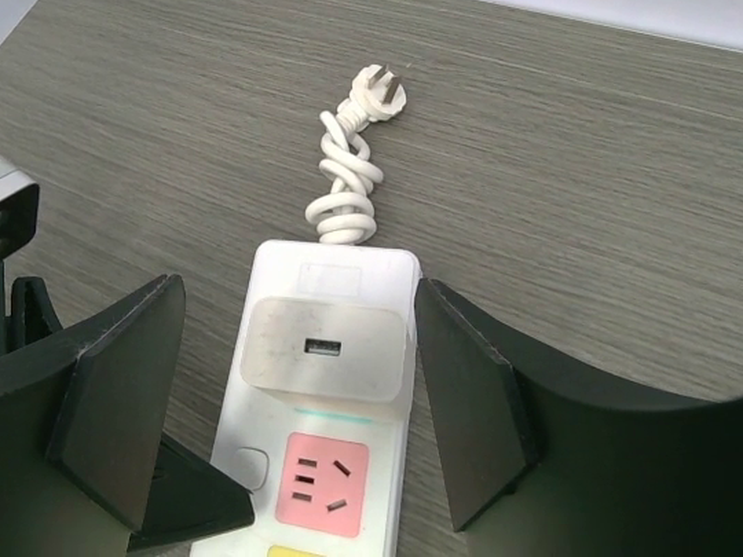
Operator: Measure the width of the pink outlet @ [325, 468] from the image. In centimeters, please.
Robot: 3.2 centimeters
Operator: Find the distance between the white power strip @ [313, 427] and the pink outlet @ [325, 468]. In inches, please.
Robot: 0.6 inches
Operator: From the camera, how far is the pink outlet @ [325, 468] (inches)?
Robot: 8.3 inches
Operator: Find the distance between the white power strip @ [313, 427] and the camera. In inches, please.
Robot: 8.6 inches
